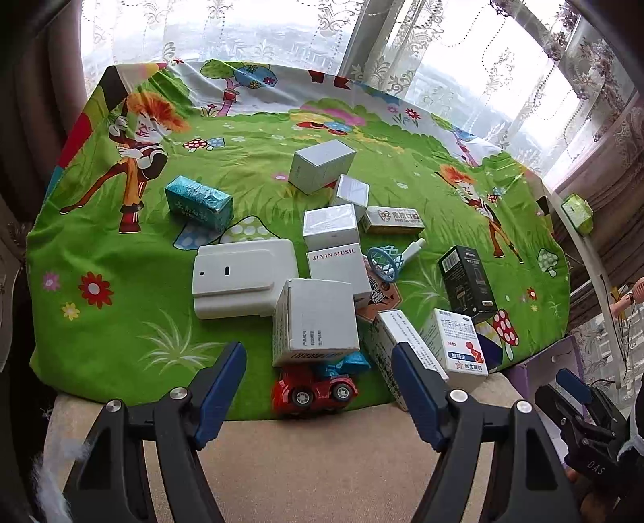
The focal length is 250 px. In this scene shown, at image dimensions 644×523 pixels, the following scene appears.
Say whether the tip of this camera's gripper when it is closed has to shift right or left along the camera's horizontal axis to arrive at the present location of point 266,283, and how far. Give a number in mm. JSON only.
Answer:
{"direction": "left", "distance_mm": 37}

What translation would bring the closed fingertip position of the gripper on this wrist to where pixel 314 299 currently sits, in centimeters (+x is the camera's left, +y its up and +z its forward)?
(0.1, 2.4, 0.2)

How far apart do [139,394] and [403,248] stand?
29.5 cm

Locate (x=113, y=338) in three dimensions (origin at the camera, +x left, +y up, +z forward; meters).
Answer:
(0.163, -0.048, 0.145)

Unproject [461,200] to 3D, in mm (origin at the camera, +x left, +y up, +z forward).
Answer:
(-268, 144, 391)

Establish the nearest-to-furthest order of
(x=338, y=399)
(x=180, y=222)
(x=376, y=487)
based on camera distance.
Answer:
(x=376, y=487) < (x=338, y=399) < (x=180, y=222)

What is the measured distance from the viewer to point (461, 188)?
16.69 inches

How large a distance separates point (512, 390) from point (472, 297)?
0.118 m

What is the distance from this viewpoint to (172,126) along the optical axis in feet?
0.952

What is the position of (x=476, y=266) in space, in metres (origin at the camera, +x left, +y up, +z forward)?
(-0.178, 0.014, 0.238)

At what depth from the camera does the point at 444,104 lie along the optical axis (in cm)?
50.3

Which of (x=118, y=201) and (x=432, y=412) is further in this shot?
(x=118, y=201)

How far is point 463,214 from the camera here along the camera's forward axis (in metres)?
0.364

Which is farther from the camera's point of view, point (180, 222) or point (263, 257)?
point (180, 222)

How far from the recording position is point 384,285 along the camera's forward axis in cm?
21.5

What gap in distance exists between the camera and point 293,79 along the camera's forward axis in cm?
42.3

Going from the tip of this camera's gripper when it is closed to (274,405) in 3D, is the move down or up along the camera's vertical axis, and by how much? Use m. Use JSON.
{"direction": "down", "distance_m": 0.047}

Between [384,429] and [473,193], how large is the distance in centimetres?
49.9

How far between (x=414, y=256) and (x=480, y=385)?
15.9 cm

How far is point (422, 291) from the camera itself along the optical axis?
24.8 centimetres

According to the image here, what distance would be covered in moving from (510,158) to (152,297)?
77.0 cm

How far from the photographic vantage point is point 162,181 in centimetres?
24.1

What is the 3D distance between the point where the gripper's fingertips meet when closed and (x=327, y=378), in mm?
38

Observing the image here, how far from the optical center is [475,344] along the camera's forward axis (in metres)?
0.169

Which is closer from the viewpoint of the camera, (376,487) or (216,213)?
(376,487)

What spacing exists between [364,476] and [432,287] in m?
0.209

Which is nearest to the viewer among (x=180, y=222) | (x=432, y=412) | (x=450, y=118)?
(x=432, y=412)
